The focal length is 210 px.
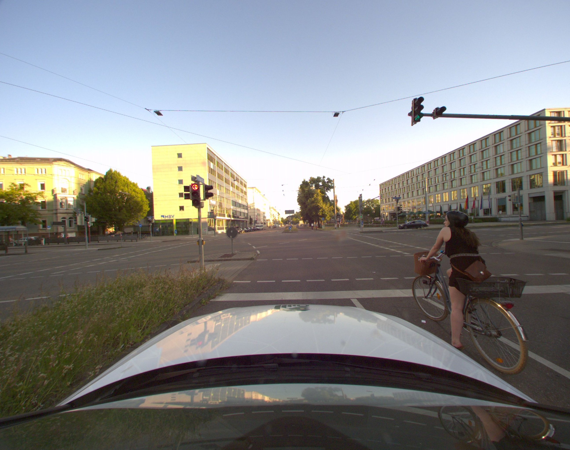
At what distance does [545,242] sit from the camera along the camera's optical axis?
12.4m

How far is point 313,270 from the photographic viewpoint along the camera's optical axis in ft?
23.9

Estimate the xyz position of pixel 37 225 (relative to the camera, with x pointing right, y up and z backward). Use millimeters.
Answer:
(-51099, -419, -43353)

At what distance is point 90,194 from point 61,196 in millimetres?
7408

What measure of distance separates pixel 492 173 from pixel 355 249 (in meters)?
67.5

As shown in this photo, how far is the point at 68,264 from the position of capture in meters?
12.5

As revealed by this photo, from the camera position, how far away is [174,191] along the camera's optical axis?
176 ft

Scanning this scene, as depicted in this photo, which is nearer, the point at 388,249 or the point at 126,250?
the point at 388,249

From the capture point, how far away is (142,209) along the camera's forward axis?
166 ft

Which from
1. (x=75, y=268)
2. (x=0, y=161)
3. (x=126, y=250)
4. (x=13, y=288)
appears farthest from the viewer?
(x=0, y=161)

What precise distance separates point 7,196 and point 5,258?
34539mm

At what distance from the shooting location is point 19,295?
20.0 feet

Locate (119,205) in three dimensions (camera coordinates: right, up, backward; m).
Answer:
(-36.31, 3.90, -45.70)

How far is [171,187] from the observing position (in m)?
53.5

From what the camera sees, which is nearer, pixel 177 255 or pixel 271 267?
pixel 271 267

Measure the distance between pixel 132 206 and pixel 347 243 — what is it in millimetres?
51339

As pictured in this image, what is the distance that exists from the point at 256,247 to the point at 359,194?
34049 mm

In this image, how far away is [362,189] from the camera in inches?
1027

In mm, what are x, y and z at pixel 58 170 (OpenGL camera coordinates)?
(-48329, 11003, -44762)

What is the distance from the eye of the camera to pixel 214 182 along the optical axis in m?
59.3

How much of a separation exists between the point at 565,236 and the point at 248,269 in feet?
68.1

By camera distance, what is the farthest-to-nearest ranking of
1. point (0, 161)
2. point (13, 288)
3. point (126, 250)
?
point (0, 161), point (126, 250), point (13, 288)

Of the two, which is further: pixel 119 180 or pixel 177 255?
pixel 119 180
